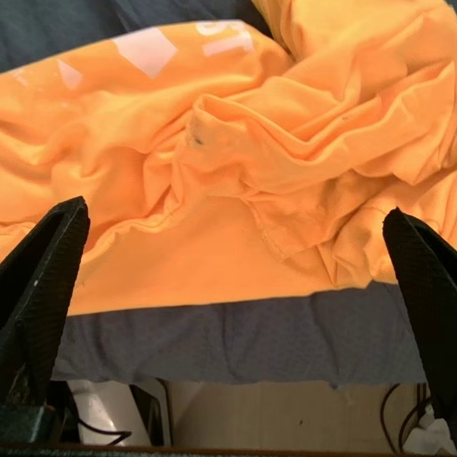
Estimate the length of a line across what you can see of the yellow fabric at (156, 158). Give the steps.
True span ~ 16.0 cm
Opposite edges: (145, 30), (169, 305)
Span in pixels = sqrt((169 - 145)**2 + (305 - 30)**2) = 276 px
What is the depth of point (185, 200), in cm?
21.7
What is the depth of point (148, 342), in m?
0.270
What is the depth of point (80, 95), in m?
0.232
